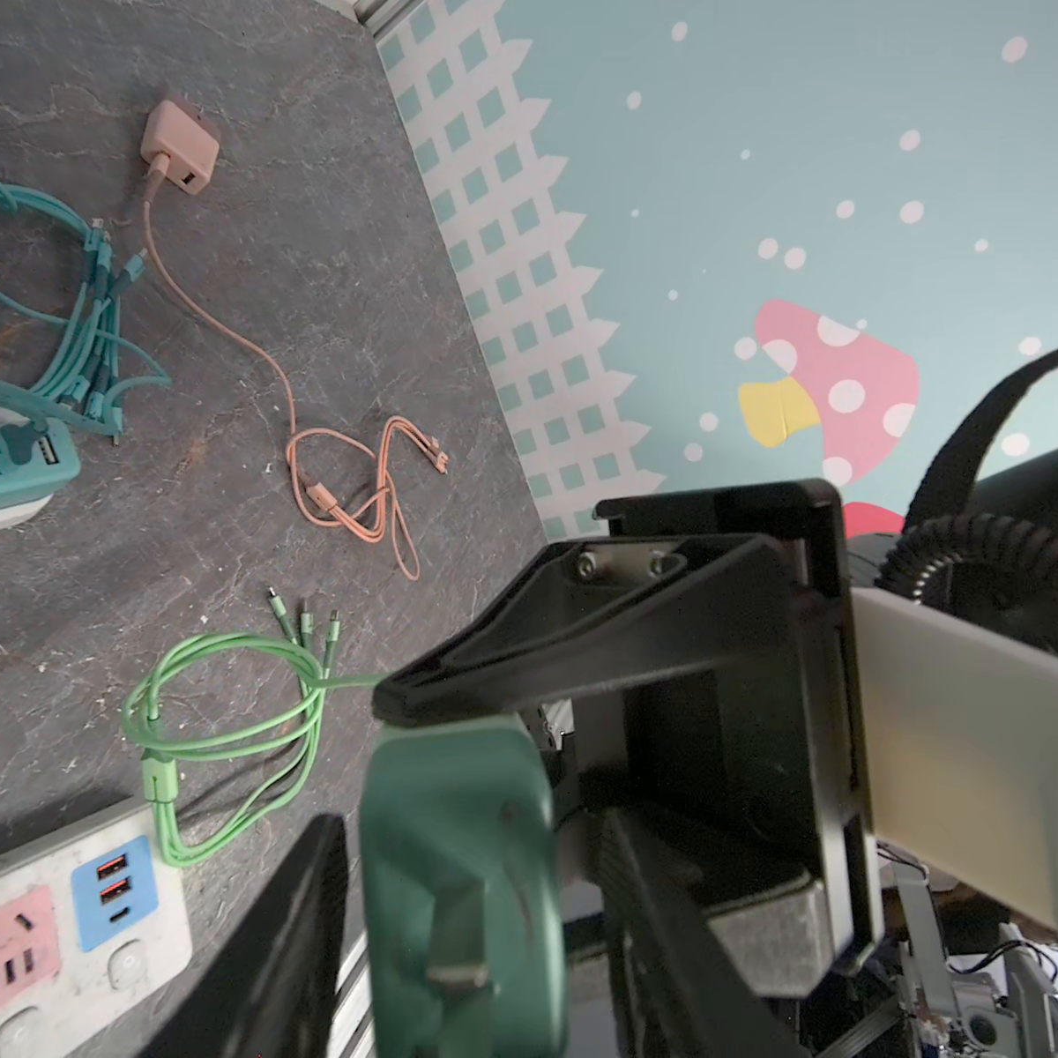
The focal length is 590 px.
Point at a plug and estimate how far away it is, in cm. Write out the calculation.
Position in the image: (455, 869)
Endpoints: (364, 900), (559, 885)
Apparent size = sqrt((559 - 364)^2 + (900 - 885)^2) = 196 px
Real size ≈ 2.5 cm
Distance = focal length * real size / apparent size = 590 * 2.5 / 196 = 7.5 cm
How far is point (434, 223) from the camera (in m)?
0.702
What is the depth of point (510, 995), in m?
0.074
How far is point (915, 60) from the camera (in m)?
0.512
